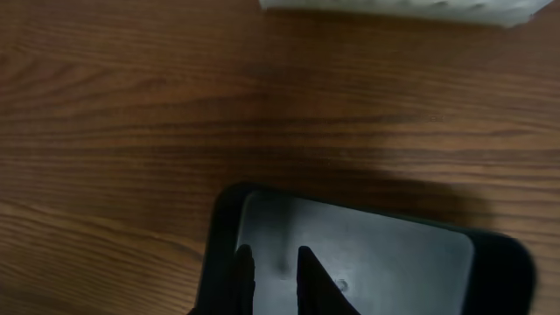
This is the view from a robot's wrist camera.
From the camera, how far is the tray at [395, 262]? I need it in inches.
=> It's roughly 7.9 inches from the lens.
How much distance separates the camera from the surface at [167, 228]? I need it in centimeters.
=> It's about 22.3 centimeters away.
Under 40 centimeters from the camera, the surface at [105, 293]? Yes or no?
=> Yes.
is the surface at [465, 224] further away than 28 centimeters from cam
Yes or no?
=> No.
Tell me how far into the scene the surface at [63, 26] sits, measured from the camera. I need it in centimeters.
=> I'd estimate 23.7 centimeters.
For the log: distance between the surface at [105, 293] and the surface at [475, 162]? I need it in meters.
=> 0.301 meters or so.
